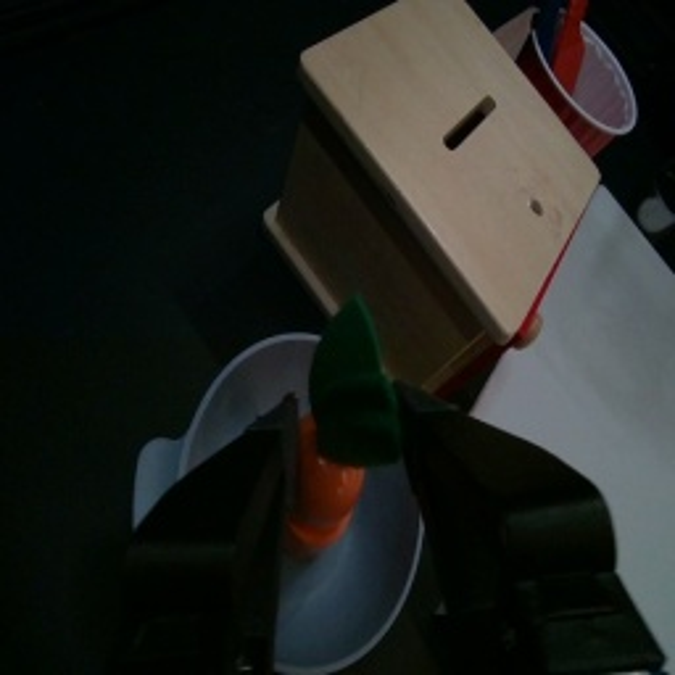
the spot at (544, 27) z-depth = 29.9 centimeters
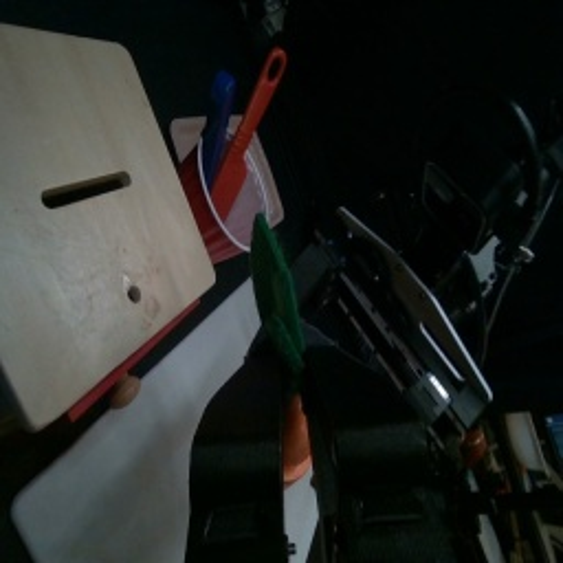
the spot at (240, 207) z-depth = 38.4 centimeters
